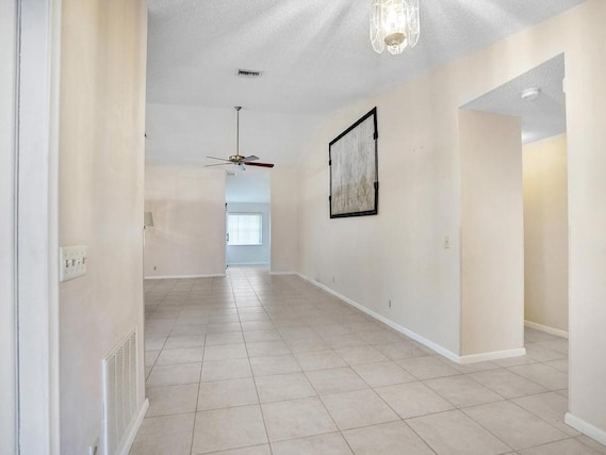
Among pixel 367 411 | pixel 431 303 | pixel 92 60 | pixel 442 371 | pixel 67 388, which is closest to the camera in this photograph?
pixel 67 388

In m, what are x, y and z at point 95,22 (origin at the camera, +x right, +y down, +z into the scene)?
(-0.89, -0.88, 1.29)

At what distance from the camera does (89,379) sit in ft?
3.99

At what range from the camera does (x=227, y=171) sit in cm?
801

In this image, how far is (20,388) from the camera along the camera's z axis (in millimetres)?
922

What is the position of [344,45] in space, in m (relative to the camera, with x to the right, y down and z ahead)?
(0.37, -1.64, 2.74)

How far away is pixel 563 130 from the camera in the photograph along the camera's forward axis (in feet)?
11.2

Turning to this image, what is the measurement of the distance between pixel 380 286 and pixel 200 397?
2.59m

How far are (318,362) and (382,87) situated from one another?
10.5 feet

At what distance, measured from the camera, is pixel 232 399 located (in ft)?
7.07

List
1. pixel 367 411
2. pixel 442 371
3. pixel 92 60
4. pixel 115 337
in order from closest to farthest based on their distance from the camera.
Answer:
pixel 92 60
pixel 115 337
pixel 367 411
pixel 442 371

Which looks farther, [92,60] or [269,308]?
[269,308]

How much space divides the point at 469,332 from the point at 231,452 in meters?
2.24

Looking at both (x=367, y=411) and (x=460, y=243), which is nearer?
(x=367, y=411)

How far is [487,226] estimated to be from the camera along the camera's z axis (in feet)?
9.34

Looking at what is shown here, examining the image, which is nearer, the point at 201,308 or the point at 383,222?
the point at 383,222

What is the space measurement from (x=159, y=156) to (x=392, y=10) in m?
6.72

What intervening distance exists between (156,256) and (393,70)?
22.4 feet

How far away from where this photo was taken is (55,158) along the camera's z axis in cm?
97

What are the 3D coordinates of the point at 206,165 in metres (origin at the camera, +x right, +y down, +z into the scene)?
(-2.44, -1.55, 7.55)

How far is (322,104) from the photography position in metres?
4.36

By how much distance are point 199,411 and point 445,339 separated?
225 centimetres

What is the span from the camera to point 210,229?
26.1ft
